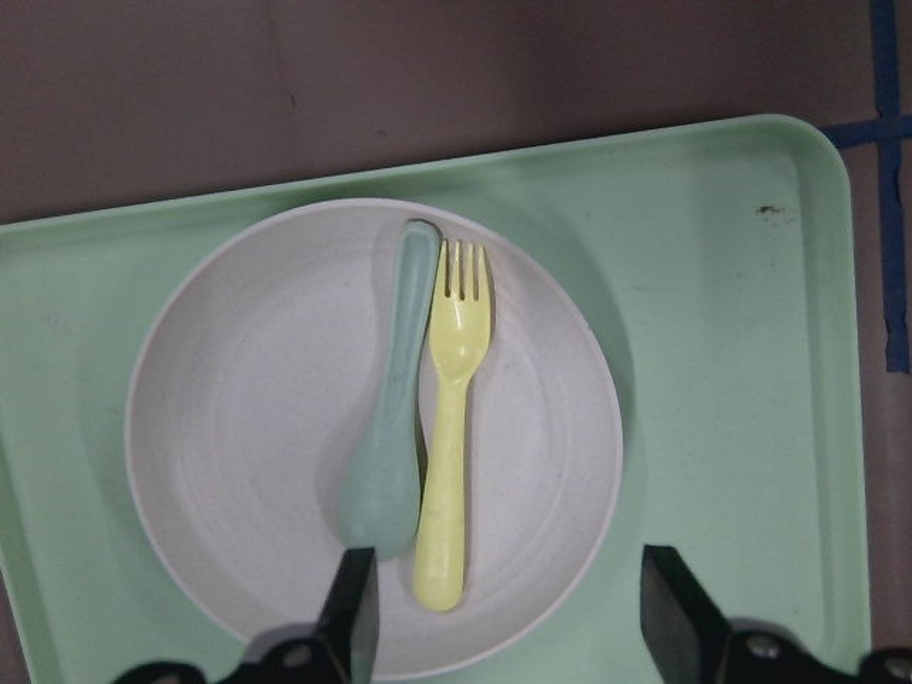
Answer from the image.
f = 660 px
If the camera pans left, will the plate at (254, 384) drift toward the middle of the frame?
yes
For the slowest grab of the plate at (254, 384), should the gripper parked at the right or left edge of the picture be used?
right
